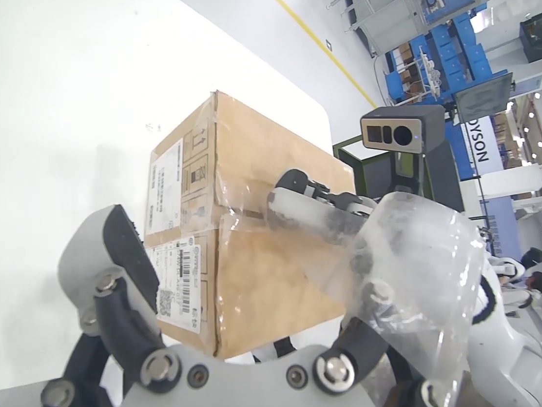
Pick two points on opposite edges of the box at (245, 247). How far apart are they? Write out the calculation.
Physical span: about 24.4 cm
Edges: (236, 354), (258, 112)
Span in the image = sqrt((258 - 236)^2 + (354 - 112)^2) = 243 px
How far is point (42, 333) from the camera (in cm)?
22.7
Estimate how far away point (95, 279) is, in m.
0.083
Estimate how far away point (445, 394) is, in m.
0.061
